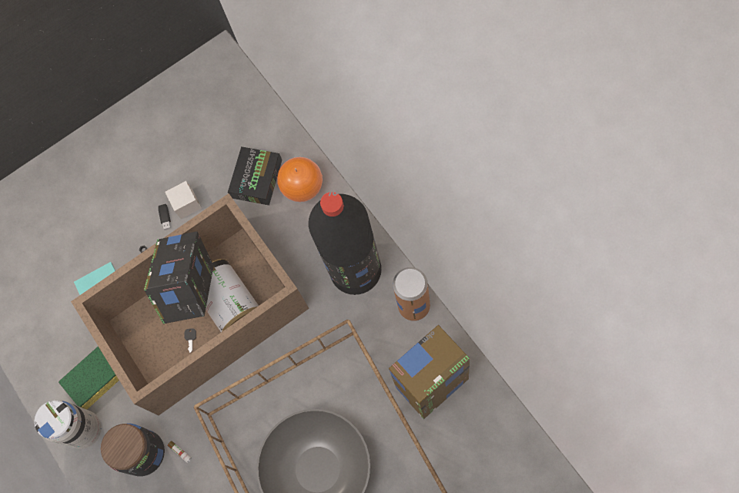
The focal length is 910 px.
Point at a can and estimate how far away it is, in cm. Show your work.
Position in the image: (412, 293)
Endpoints: (395, 298), (428, 289)
Size in the image = sqrt((428 - 395)**2 + (298 - 289)**2) = 34 px
True size ~ 5.1 cm
Distance = focal length * true size / size in the image = 910 * 5.1 / 34 = 136.5 cm
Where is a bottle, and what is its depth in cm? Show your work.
Position in the image: (346, 243)
Endpoints: (319, 254), (372, 230)
Size in the image = sqrt((372 - 319)**2 + (254 - 230)**2) = 58 px
True size ~ 8.5 cm
Distance = focal length * true size / size in the image = 910 * 8.5 / 58 = 133.4 cm
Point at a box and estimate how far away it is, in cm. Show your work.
Position in the image: (255, 176)
Endpoints: (247, 200), (262, 150)
Size in the image = sqrt((262 - 247)**2 + (200 - 150)**2) = 52 px
True size ~ 9.4 cm
Distance = focal length * true size / size in the image = 910 * 9.4 / 52 = 164.5 cm
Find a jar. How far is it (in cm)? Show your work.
Position in the image: (132, 450)
Endpoints: (123, 472), (141, 427)
Size in the image = sqrt((141 - 123)**2 + (472 - 427)**2) = 48 px
True size ~ 7.1 cm
Distance = focal length * true size / size in the image = 910 * 7.1 / 48 = 134.6 cm
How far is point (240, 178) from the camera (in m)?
1.577
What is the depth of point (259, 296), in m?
1.533
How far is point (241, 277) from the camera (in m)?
1.546
